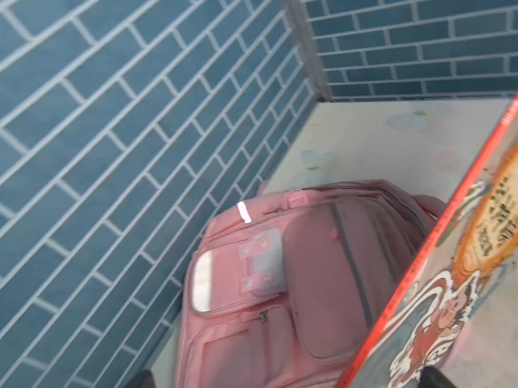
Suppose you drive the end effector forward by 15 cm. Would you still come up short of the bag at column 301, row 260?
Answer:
yes
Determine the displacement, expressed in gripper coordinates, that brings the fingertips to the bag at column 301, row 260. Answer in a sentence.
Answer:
You'd move 3.1 cm to the right, 21.8 cm down and 33.9 cm forward.
